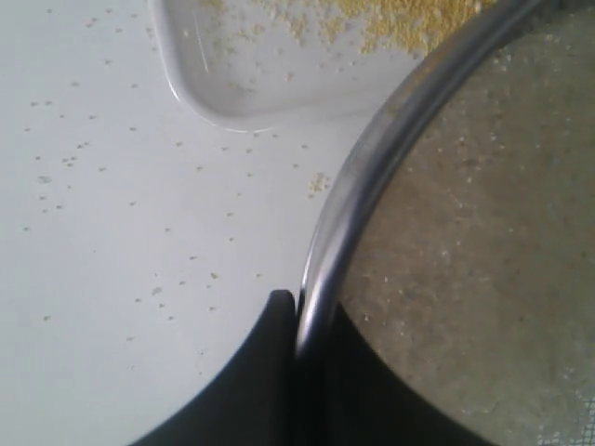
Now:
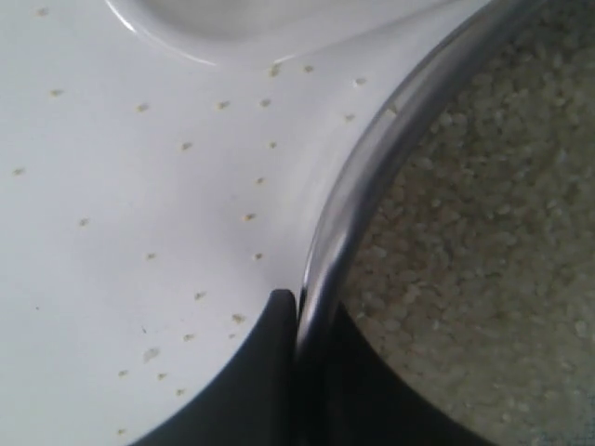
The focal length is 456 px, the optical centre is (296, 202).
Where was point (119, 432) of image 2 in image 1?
[129, 340]
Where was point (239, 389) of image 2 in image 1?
on the gripper
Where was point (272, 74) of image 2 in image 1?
[253, 138]
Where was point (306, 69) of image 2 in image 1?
[272, 138]
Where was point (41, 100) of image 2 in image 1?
[122, 135]
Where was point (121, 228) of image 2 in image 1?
[153, 213]
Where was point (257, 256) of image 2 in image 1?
[230, 241]
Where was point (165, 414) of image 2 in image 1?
[159, 332]
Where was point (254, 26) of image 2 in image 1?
[246, 113]
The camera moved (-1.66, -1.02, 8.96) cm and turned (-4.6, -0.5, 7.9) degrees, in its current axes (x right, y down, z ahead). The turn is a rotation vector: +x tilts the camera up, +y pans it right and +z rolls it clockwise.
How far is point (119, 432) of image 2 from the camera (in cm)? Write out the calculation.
In image 1: (129, 340)
Lens distortion: small
Without the rotation = (129, 340) rotated by (4.6, 0.5, -7.9) degrees = (155, 321)
Disparity in y = 321 - 432 = -111 px
Pixels from centre = 321 - 202 = 119 px
Depth = (focal length * move down - pixels from centre * move ahead) / disparity = (456 * (-1.02) - 119 * 8.96) / (-111) = (-465.12 - 1066.24) / (-111) = -1531.36 / (-111) = 13.8 cm
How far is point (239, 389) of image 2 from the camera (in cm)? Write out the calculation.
In image 1: it moves with the camera, so can't triangulate
Depth ≈ 7.3 cm
